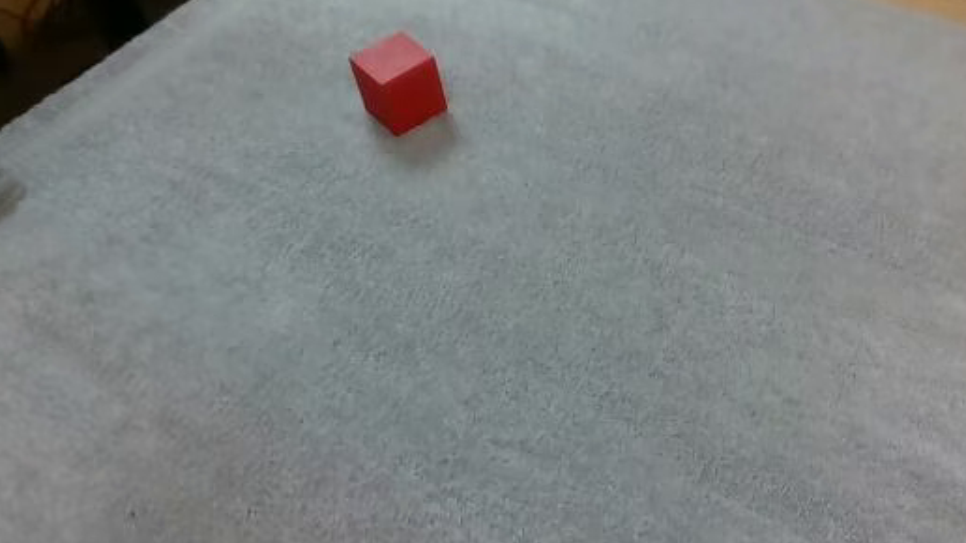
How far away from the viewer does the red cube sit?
67.4 cm.
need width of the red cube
5.2 cm.
